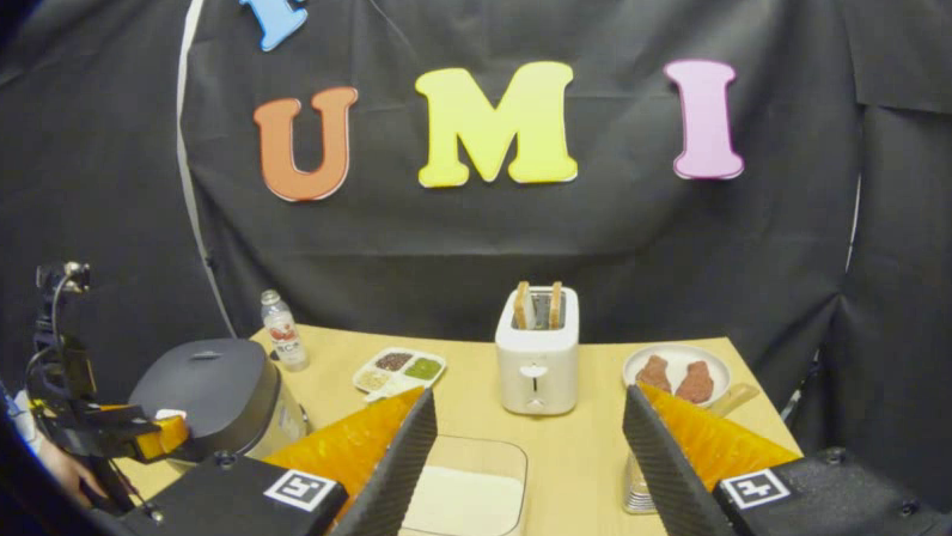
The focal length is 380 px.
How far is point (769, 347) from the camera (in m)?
0.882
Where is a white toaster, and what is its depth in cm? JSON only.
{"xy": [537, 351], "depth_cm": 53.8}
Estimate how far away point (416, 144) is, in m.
0.846
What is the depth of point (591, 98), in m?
0.808
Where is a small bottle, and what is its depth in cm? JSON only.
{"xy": [282, 330], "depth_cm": 64.2}
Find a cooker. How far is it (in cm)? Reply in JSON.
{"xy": [215, 395], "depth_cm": 32.3}
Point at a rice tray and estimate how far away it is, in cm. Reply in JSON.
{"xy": [468, 500], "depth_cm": 37.9}
